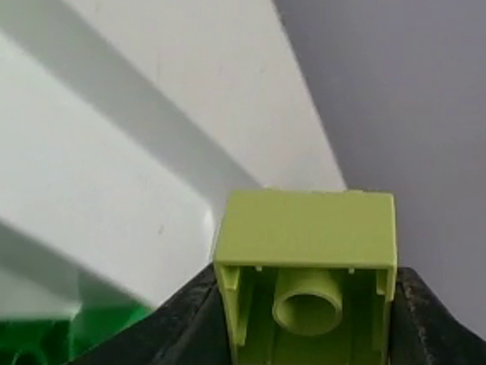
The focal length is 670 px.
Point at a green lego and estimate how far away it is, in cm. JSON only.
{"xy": [305, 261], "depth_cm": 11.9}
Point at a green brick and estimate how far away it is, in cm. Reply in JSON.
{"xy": [0, 355], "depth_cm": 20.2}
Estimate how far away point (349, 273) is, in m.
0.13
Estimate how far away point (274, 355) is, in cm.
13.6
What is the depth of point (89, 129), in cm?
27.6
